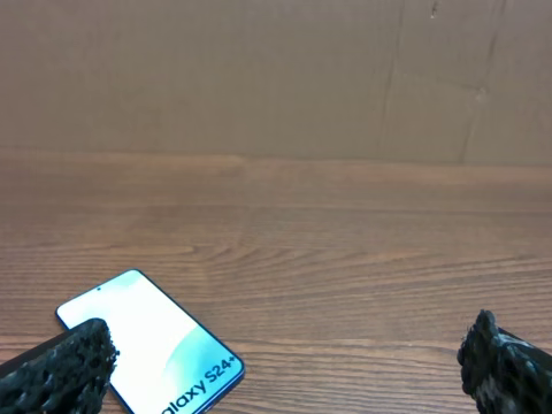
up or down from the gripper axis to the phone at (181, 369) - down
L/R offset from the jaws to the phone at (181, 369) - 8cm to the left
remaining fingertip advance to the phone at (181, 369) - 11cm
